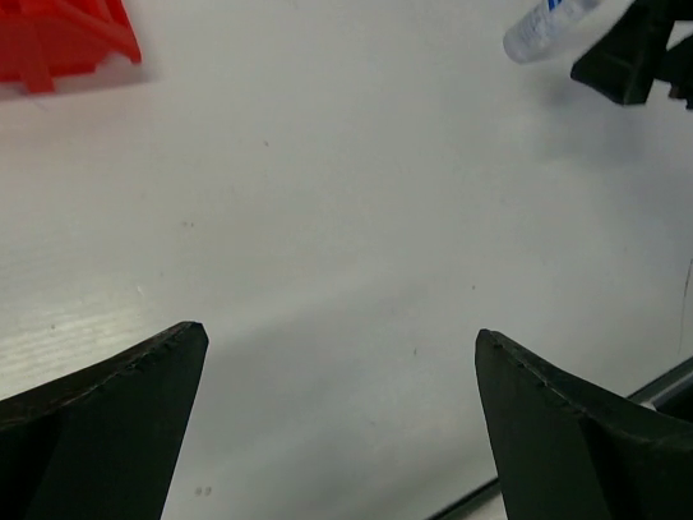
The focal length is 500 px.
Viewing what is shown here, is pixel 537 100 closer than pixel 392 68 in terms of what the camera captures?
No

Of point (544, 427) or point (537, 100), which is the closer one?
point (544, 427)

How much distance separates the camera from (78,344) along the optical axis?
0.916ft

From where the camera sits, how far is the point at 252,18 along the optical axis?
14.05 inches

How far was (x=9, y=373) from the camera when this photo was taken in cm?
26.5

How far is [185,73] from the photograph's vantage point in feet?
1.088

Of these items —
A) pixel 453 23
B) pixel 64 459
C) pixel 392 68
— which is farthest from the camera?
pixel 453 23

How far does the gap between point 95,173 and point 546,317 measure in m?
0.345

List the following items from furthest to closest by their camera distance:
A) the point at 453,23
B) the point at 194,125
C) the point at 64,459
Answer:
the point at 453,23, the point at 194,125, the point at 64,459

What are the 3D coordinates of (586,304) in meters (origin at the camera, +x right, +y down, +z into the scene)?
(0.207, 0.039, 0.425)

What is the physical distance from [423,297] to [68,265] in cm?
23.0

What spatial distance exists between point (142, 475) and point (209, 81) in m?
0.285

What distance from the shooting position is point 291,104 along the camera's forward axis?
356 mm

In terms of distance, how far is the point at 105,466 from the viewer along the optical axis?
0.094m

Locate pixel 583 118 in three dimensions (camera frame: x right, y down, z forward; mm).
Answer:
(221, -132, 465)

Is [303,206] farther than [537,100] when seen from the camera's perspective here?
No

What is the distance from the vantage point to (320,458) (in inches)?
12.49

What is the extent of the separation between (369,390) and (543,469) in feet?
0.822

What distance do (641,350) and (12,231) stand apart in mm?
488

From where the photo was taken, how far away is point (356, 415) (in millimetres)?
331

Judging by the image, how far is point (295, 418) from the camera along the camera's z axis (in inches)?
12.43

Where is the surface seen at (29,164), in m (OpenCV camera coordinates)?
(-0.179, -0.054, 0.288)

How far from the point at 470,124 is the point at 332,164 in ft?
0.429
